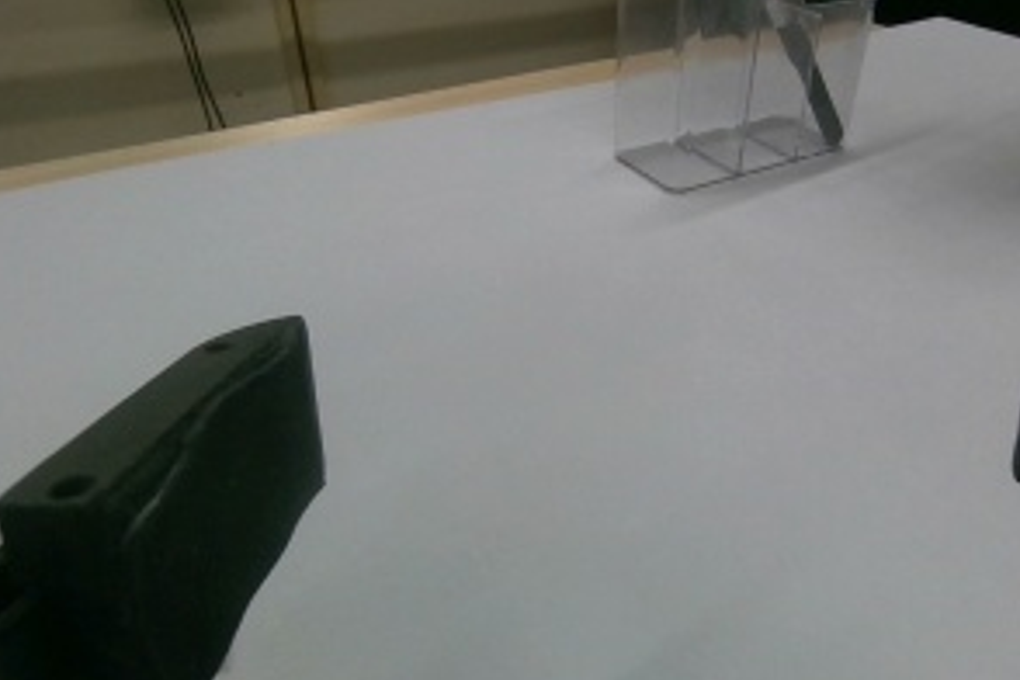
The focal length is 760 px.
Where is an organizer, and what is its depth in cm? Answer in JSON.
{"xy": [744, 43], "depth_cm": 35.2}
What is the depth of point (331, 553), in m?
0.199
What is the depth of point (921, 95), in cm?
51.3
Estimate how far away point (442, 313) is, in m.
0.290
